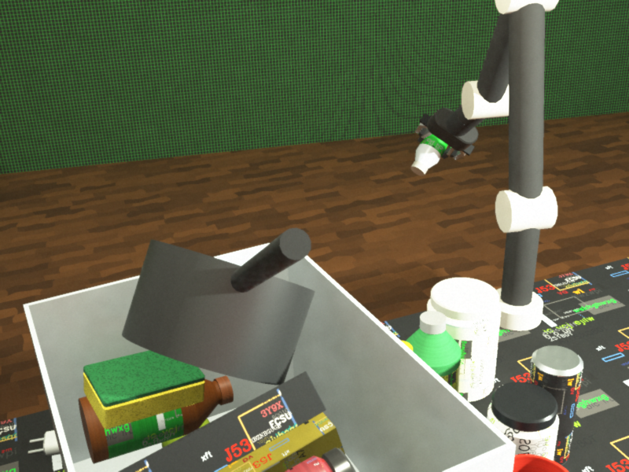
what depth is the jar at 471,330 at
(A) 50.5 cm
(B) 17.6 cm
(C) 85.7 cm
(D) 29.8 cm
C
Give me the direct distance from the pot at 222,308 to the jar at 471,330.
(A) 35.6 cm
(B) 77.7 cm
A
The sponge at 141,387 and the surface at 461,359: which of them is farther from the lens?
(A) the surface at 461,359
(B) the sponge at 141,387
A
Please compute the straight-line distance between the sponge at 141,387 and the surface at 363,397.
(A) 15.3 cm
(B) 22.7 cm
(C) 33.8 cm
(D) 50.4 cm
B
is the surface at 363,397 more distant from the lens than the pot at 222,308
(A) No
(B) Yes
B
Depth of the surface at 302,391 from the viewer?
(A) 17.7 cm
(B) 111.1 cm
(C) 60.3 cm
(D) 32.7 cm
C
